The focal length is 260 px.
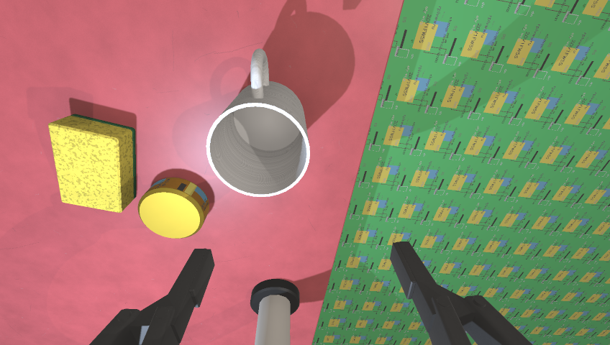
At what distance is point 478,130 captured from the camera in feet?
4.276

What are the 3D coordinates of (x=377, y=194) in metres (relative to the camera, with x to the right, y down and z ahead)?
(0.412, 0.125, 1.461)

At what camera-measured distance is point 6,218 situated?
1.223 ft

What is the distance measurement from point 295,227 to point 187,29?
11.63 inches

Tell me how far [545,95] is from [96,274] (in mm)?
1794

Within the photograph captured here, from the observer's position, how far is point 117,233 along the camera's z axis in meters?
0.396

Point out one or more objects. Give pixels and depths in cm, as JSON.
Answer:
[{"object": "can", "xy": [174, 208], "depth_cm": 33.6}, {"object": "sponge", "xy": [94, 162], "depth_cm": 29.7}, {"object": "mug", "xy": [260, 137], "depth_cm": 32.8}]

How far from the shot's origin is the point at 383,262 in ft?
5.672

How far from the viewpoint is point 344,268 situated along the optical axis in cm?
173.8

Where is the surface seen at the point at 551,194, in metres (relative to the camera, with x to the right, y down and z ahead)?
(1.461, 0.130, 1.520)

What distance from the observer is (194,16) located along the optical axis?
0.874 ft

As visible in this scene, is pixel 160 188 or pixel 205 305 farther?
pixel 205 305

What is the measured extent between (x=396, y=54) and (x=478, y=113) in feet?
1.729

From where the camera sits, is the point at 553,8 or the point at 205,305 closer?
the point at 205,305

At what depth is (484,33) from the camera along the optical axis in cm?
109.2

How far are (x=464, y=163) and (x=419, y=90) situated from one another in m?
0.513

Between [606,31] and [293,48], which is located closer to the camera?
[293,48]

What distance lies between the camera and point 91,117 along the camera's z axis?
310 millimetres
